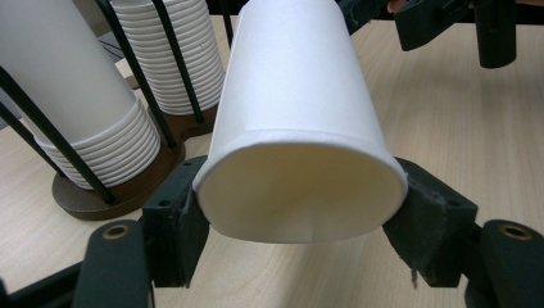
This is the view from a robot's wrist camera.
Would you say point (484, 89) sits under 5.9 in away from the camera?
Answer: No
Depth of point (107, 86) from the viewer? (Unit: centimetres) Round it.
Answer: Estimated at 18 cm.
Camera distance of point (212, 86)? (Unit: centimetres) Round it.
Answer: Depth: 26 cm.
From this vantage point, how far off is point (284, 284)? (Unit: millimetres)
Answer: 156 mm.
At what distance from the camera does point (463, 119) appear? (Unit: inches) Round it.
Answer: It's about 9 in away.
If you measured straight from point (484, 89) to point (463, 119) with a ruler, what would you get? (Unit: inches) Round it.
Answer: The distance is about 2 in.
